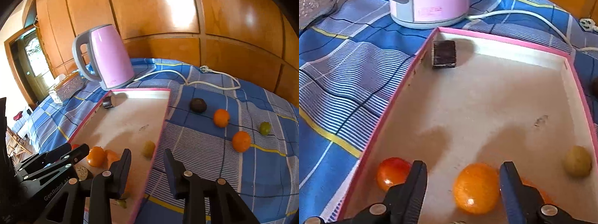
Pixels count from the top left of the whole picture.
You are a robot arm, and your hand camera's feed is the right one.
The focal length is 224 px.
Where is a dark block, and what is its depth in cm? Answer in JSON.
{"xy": [444, 53], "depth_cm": 24.7}
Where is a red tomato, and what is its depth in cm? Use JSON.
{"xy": [392, 172], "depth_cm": 14.7}
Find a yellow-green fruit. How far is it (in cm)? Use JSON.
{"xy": [577, 161], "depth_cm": 17.1}
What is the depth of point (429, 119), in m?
0.214
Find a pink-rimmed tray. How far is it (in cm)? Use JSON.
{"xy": [577, 88], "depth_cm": 23.3}
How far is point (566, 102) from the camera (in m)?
0.251
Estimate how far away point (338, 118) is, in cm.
20.1
